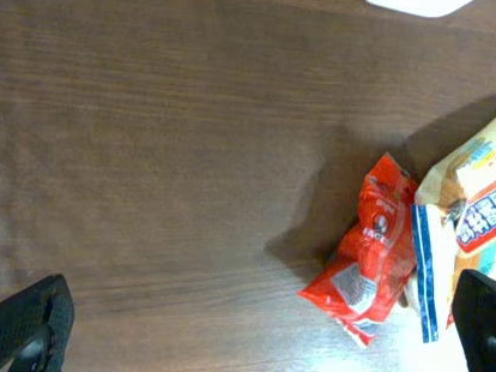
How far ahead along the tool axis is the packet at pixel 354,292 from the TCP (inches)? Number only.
6.8

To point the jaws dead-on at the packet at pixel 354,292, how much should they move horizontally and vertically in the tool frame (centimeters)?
right by 7.4 / down by 17.5

